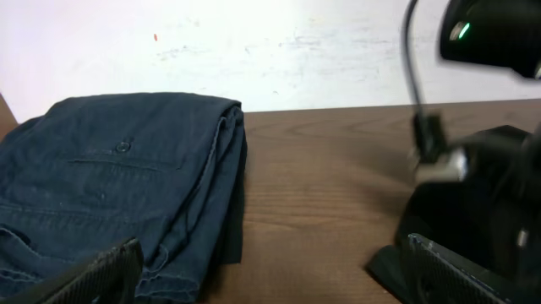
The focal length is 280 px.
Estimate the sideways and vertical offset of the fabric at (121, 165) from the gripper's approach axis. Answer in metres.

0.149 metres to the left, 0.058 metres down

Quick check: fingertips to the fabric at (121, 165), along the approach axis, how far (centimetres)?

16.3 centimetres

